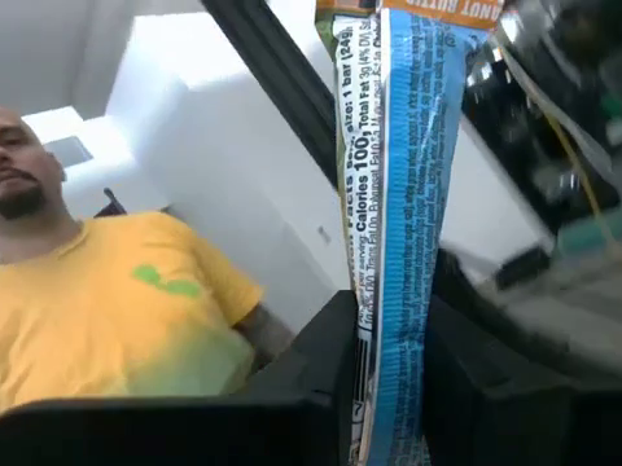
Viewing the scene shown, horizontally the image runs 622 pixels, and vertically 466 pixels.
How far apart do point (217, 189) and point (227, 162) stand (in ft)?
0.66

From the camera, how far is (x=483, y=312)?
0.33 meters

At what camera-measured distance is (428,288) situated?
3.23 inches

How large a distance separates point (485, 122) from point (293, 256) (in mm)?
1822

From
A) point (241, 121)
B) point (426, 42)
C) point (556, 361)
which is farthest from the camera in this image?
point (241, 121)

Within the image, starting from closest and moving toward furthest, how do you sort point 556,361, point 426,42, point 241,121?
point 426,42
point 556,361
point 241,121

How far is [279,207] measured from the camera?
2871 millimetres

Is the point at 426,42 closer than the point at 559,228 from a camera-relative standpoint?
Yes

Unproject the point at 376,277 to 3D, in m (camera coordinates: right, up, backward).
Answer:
(0.013, -0.009, -0.082)

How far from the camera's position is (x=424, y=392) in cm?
8.2

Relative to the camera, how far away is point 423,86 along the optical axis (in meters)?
0.08

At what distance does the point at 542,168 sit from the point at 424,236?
3575mm

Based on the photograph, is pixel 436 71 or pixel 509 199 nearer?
pixel 436 71

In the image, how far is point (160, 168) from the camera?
9.921 feet

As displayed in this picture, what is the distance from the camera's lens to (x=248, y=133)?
113.08 inches

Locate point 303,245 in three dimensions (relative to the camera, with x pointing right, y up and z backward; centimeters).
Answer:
(-4.2, -8.4, -286.3)

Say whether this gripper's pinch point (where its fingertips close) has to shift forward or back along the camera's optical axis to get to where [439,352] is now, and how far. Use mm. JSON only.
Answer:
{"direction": "back", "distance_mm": 36}

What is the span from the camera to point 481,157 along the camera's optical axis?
124.34 inches

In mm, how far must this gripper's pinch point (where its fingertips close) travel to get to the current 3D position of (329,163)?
259

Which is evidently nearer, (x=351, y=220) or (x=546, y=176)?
(x=351, y=220)

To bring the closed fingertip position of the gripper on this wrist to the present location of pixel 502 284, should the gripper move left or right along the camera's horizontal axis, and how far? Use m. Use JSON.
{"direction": "right", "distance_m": 1.433}

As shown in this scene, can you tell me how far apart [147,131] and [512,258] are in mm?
2835

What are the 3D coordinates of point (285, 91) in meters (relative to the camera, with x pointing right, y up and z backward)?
(-0.021, 0.123, -0.367)

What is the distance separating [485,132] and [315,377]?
3489mm

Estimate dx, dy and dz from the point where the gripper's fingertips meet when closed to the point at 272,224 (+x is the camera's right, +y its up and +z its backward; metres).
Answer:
(-0.271, 0.076, -2.776)

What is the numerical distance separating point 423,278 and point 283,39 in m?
0.35

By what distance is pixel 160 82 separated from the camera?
2.89 m
